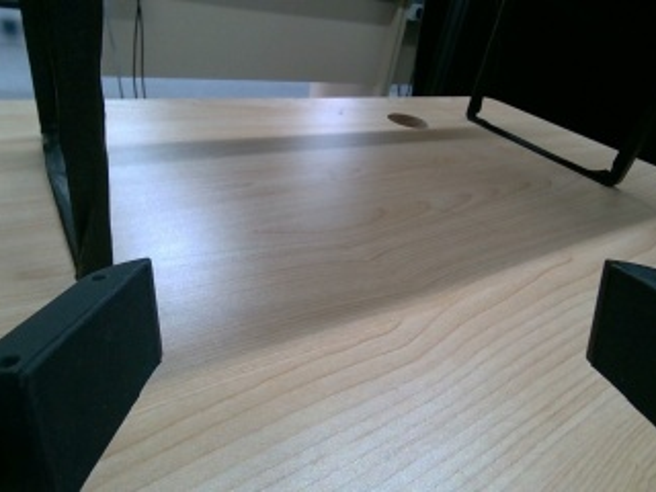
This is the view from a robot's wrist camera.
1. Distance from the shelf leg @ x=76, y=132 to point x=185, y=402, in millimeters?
~103 millimeters
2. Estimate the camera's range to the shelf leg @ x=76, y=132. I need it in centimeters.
~15.6 centimeters
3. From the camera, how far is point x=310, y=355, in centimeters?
~18.7 centimeters
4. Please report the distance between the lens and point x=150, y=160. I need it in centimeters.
~31.7 centimeters
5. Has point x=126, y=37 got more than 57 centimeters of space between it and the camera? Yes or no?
yes
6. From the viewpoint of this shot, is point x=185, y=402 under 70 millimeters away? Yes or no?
no
